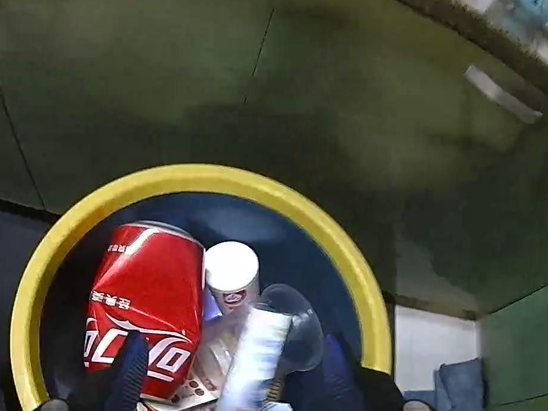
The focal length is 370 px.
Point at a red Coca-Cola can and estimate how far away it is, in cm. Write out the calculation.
Position in the image: (149, 278)
Edges: (90, 294), (200, 322)
Size in pixels = sqrt((200 - 90)**2 + (322 - 294)**2) = 114 px
Actual size ~ 7.3 cm
Depth = focal length * actual size / size in pixels = 370 * 7.3 / 114 = 23.7 cm
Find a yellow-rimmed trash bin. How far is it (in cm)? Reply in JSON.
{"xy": [303, 248], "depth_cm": 27.2}
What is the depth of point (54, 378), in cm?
19.0
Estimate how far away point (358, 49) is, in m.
0.36
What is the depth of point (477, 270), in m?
0.73
